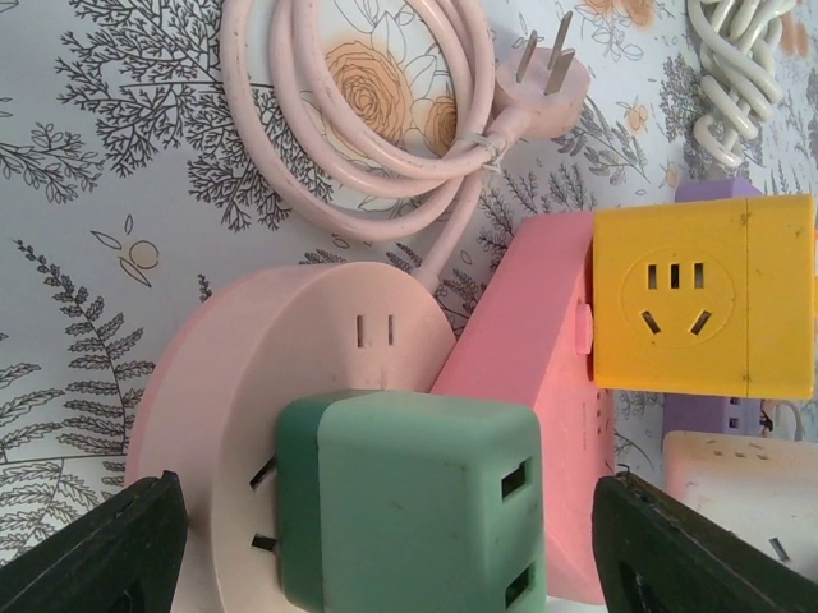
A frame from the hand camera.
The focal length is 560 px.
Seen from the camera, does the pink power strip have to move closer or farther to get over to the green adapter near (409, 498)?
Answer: closer
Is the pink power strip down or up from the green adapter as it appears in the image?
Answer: up
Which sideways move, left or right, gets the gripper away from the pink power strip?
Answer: left
